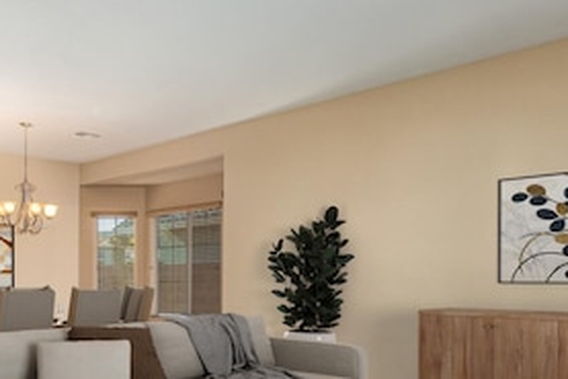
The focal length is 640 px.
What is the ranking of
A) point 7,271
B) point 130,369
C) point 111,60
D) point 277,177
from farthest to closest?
point 7,271, point 277,177, point 111,60, point 130,369

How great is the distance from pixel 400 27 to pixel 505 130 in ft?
3.70

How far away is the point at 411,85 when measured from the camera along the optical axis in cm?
520

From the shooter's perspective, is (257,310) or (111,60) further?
(257,310)

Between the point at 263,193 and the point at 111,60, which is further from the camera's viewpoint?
the point at 263,193

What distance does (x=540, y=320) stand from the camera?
378 cm

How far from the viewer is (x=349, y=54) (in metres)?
4.60

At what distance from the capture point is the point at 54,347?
2.81m

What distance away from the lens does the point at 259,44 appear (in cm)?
440

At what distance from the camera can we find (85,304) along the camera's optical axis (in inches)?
206

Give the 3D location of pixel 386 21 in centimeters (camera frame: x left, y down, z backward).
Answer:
(-62, -99, -404)

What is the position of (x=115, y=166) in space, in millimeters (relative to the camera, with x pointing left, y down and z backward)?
(2154, -259, -8245)

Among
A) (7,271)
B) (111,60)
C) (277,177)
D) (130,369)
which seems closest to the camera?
(130,369)

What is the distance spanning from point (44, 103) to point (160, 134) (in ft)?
4.98

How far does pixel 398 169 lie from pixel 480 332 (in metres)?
1.62

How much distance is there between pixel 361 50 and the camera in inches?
178

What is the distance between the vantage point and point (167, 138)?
23.8 ft

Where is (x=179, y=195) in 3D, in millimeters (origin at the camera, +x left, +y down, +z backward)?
(1416, 111, -8660)

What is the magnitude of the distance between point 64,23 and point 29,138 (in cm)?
348

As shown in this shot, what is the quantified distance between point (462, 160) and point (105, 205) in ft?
18.4

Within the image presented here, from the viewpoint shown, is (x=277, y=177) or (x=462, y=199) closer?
(x=462, y=199)

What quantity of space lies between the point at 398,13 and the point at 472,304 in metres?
2.09

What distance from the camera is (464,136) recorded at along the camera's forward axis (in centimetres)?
483
